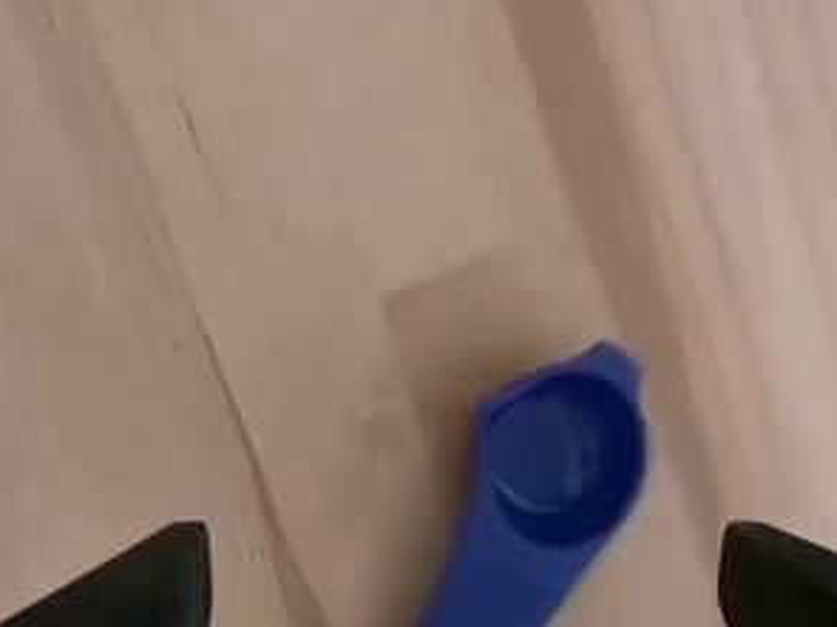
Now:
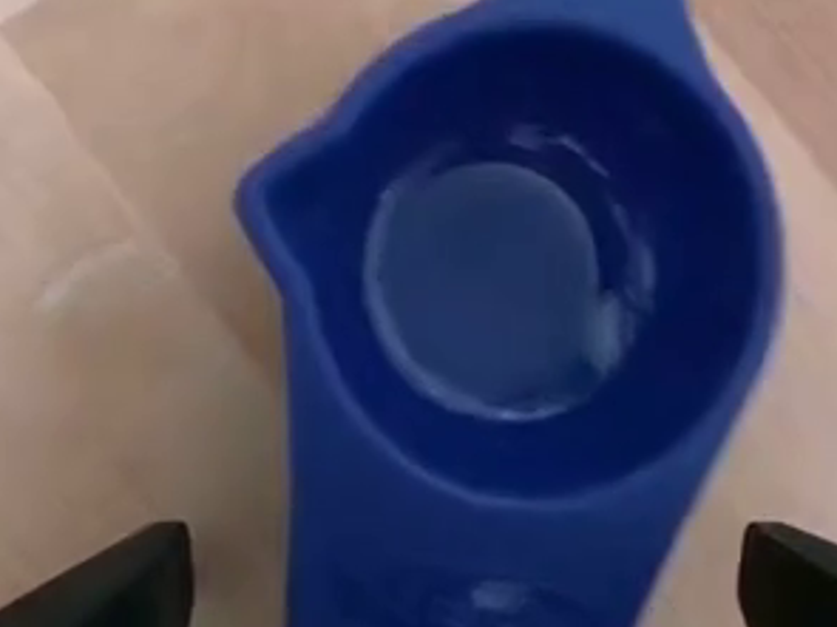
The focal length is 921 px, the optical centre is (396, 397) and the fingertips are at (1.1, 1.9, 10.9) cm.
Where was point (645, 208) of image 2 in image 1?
[600, 440]
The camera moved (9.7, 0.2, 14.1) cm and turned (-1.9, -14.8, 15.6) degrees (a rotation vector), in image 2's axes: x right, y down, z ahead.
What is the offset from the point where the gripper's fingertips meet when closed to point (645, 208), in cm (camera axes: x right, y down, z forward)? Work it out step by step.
Same point in image 1: (600, 440)
Lens distortion: small
Corrected for the turn = (600, 440) rotated by (1.9, 14.8, -15.6) degrees = (868, 316)
Disparity in x = 868 - 645 = 223 px
Pixels from centre = 868 - 396 = 472 px
Depth = (focal length · move right - pixels from centre · move ahead) / disparity = (921 · 9.7 - 472 · 14.1) / 223 = (8933.7 - 6655.2) / 223 = 2278.5 / 223 = 10.2 cm
Right of the camera = (x - centre x) · depth / focal length = (645 - 396) · 10.2 / 921 = 2.8 cm
Down from the camera = (y - centre y) · depth / focal length = (208 - 397) · 10.2 / 921 = -2.1 cm
From the fingertips = (right, down, depth) - fingertips = (2.8, -2.1, 10.2) - (1.1, 1.9, 10.9) = (1.7, -4.0, -0.7) cm
Would closing now pinch that exact spot? no
